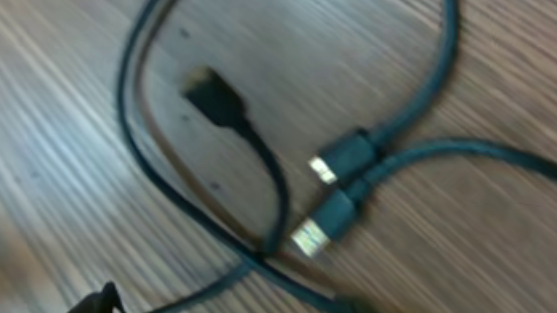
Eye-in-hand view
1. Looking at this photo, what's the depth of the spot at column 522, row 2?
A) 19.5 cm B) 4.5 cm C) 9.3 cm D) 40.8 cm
A)
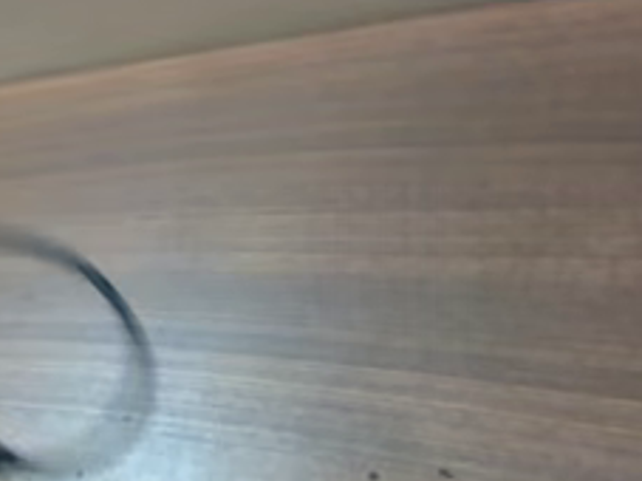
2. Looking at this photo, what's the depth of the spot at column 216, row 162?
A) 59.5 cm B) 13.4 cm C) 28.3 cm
A)
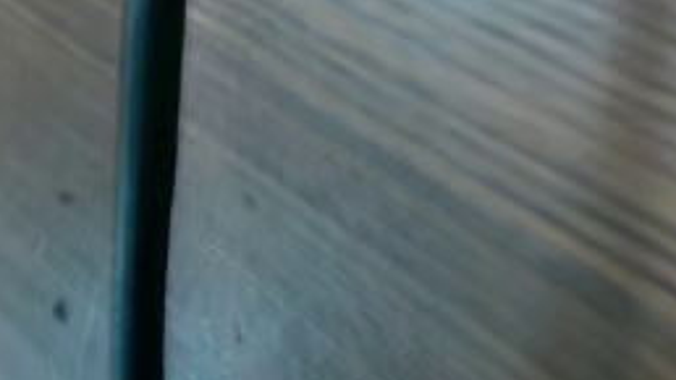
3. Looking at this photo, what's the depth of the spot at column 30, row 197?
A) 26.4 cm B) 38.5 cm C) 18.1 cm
C)
